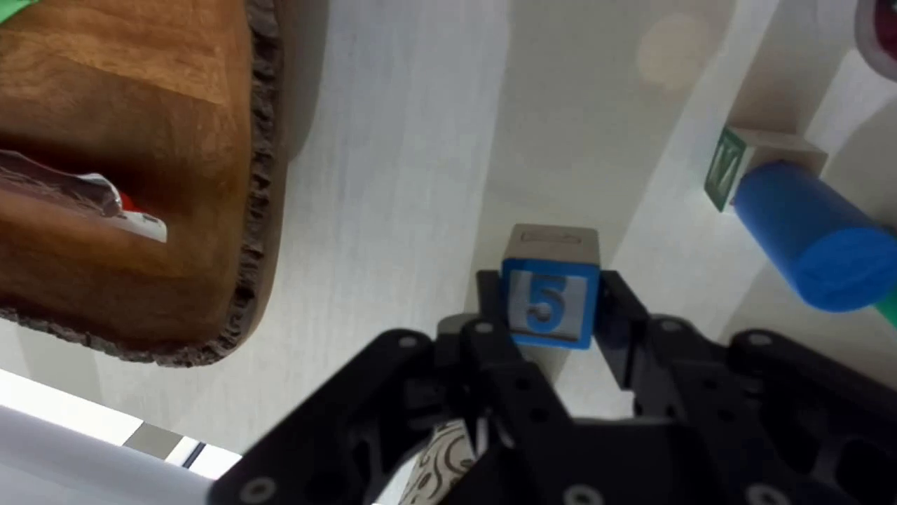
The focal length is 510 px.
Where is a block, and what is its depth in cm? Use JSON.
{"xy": [549, 265], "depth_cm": 15.3}
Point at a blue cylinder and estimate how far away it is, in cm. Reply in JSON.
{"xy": [830, 250], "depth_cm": 15.8}
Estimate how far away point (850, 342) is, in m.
0.260
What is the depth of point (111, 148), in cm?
26.0
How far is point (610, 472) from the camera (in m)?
0.079
